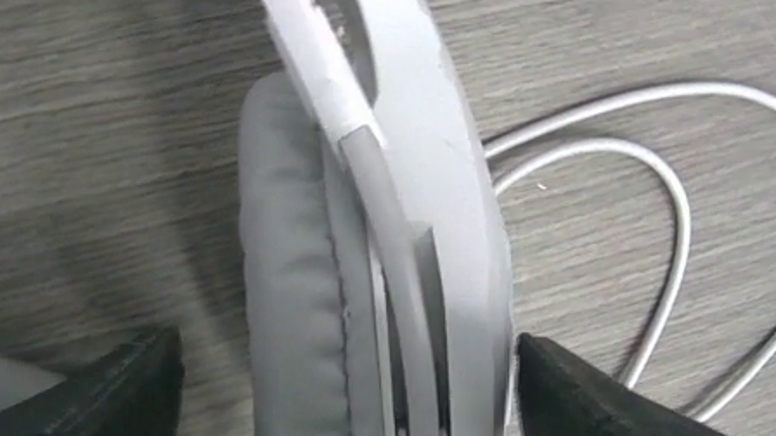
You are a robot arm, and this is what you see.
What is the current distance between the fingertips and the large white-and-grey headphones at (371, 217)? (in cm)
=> 3.6 centimetres
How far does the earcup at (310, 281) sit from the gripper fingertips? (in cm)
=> 3.0 centimetres
